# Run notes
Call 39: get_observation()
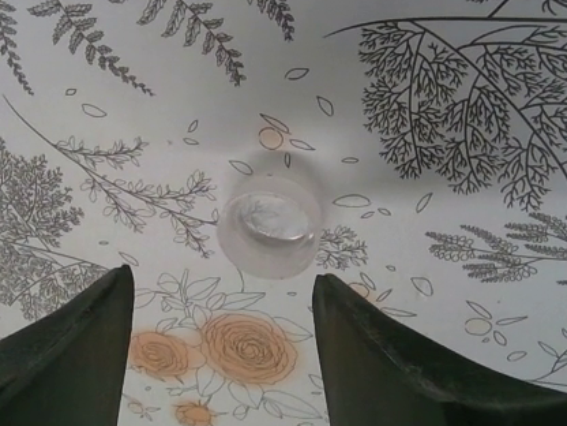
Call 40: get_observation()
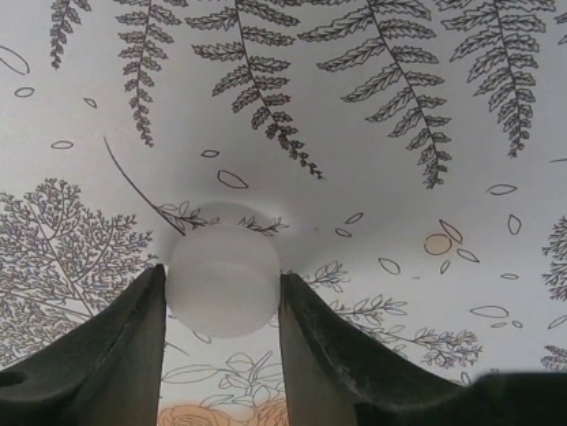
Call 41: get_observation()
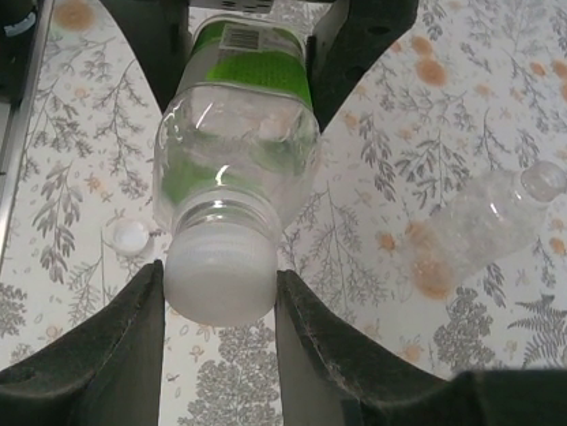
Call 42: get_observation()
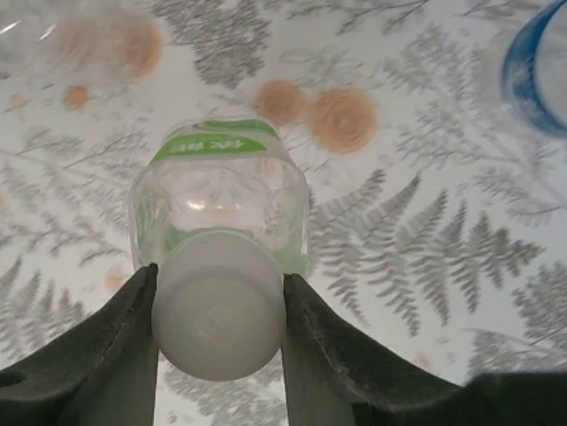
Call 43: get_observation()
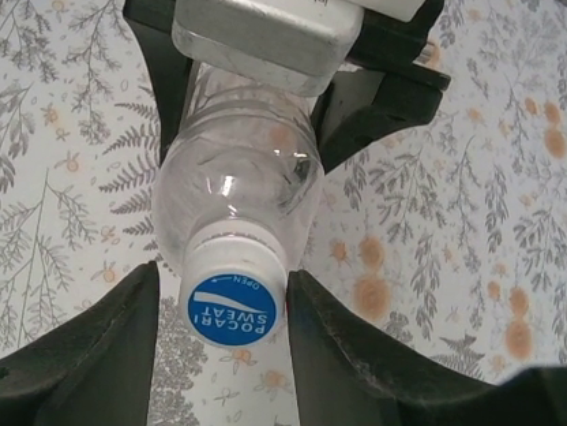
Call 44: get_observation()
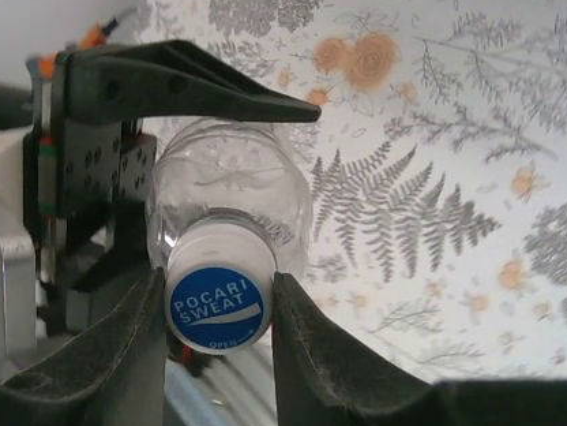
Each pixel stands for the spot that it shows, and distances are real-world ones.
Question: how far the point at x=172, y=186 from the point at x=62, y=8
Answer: 58.0 centimetres

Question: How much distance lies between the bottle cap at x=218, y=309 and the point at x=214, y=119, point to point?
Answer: 12.8 centimetres

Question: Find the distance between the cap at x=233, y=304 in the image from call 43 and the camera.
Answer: 14.6 centimetres

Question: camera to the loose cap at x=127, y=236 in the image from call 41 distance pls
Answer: 43.8 centimetres

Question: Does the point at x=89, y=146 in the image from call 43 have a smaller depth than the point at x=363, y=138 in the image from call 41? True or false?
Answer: true

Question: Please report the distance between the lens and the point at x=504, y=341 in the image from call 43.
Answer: 58.4 centimetres

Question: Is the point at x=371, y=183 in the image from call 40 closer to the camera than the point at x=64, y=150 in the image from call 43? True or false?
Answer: true

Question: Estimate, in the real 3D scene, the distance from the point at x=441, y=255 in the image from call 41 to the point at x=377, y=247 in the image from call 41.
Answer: 5.7 centimetres

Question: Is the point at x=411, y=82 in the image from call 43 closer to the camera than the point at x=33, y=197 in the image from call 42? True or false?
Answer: true

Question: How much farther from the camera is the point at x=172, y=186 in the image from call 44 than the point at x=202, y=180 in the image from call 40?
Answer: 6.3 centimetres

